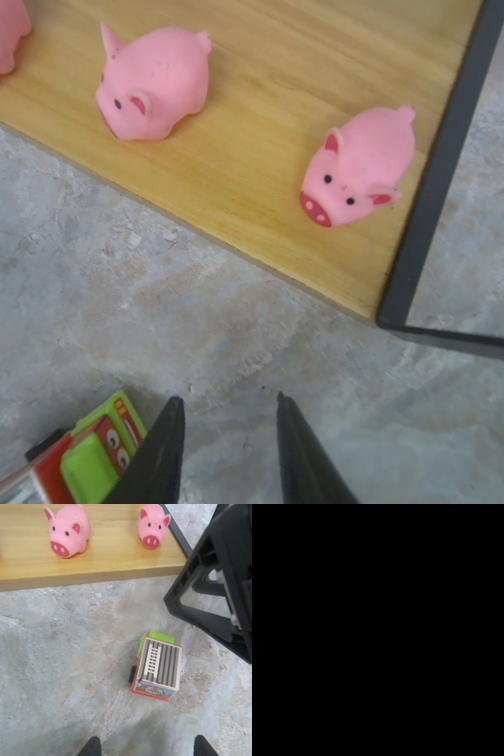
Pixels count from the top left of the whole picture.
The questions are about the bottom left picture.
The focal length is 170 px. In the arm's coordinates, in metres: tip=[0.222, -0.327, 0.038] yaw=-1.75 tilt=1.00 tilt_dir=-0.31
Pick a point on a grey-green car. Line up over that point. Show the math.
Grey-green car: at (159, 667)
Spot straight below the gripper: (138, 746)
Gap right in the picture ≈ 0.006 m
Gap up in the picture ≈ 0.039 m
Picture right, in the arm's axes = (cos(yaw), sin(yaw)) = (cos(-1.75), sin(-1.75)) = (-0.178, -0.984)
Picture up, in the arm's axes = (-sin(yaw), cos(yaw)) = (0.984, -0.178)
Move = gap right × picture right + gap up × picture up = 0.006 × (-0.178, -0.984) + 0.039 × (0.984, -0.178) = (0.037, -0.013) m
New position = tip + move = (0.222, -0.327) + (0.037, -0.013) = (0.259, -0.340) m
Length of the move = √(0.037² + (-0.013)²) = 0.039 m
Lined up already (within 0.02 m)? 0.039 ≥ 0.02, so no
